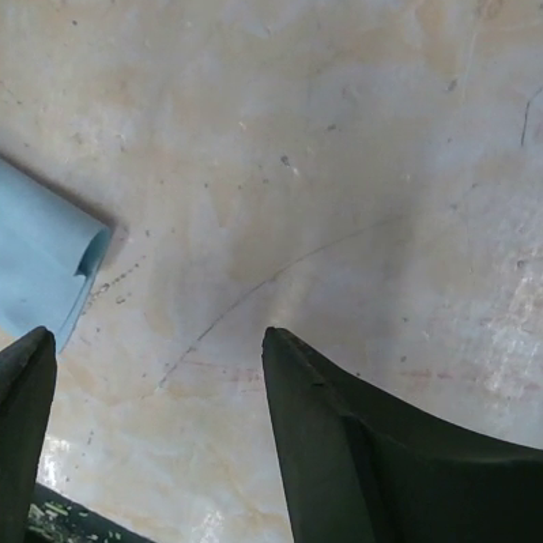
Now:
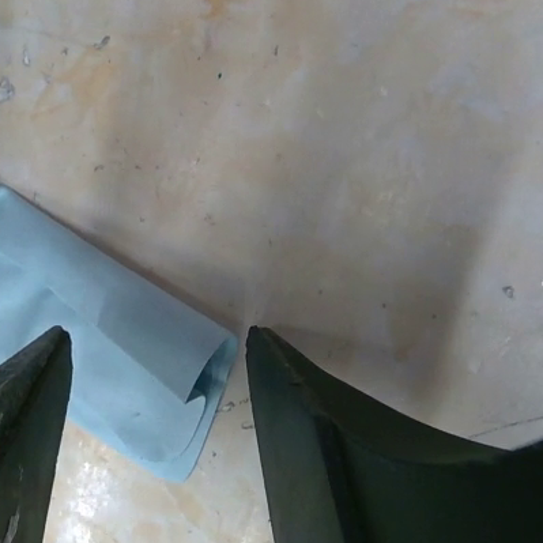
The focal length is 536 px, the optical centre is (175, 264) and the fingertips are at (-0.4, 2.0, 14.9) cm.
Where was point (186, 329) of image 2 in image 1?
[71, 221]
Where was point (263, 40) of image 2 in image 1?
out of view
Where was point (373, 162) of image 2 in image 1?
[188, 78]
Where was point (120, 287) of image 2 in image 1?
[21, 190]
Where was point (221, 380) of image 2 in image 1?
[95, 264]
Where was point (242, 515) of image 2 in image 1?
[124, 375]
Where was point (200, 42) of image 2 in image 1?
out of view
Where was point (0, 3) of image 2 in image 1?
out of view
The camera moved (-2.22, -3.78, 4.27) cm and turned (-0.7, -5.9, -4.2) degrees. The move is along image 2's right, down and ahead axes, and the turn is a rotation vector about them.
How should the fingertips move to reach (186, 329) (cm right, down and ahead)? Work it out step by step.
Match in image 1: (71, 221)
Lens distortion: small
With the camera's turn undone = (71, 221) rotated by (0.7, 5.9, 4.2) degrees = (131, 210)
Disparity in y = 210 - 329 = -119 px
Pixels from centre = 210 - 264 = -54 px
Depth = (focal length * move down - pixels from centre * move ahead) / disparity = (536 * (-3.78) - (-54) * 4.27) / (-119) = (-2026.08 - (-230.58)) / (-119) = -1795.5 / (-119) = 15.1 cm
Right of the camera = (x - centre x) * depth / focal length = (186 - 175) * 15.1 / 536 = 0.3 cm
Down from the camera = (y - centre y) * depth / focal length = (329 - 264) * 15.1 / 536 = 1.8 cm
From the fingertips = (right, down, depth) - fingertips = (0.3, 1.8, 15.1) - (-0.4, 2.0, 14.9) = (0.7, -0.2, 0.2) cm
Would closing now pinch that exact spot? yes
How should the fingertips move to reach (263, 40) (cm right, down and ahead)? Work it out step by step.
Match in image 1: out of view, so can't triangulate
Depth: about 14.0 cm
Right of the camera = (x - centre x) * depth / focal length = (263 - 175) * 14.0 / 536 = 2.3 cm
Down from the camera = (y - centre y) * depth / focal length = (40 - 264) * 14.0 / 536 = -5.9 cm
From the fingertips = (right, down, depth) - fingertips = (2.3, -5.9, 14.0) - (-0.4, 2.0, 14.9) = (2.7, -7.9, -0.9) cm
Would closing now pinch that exact spot? no
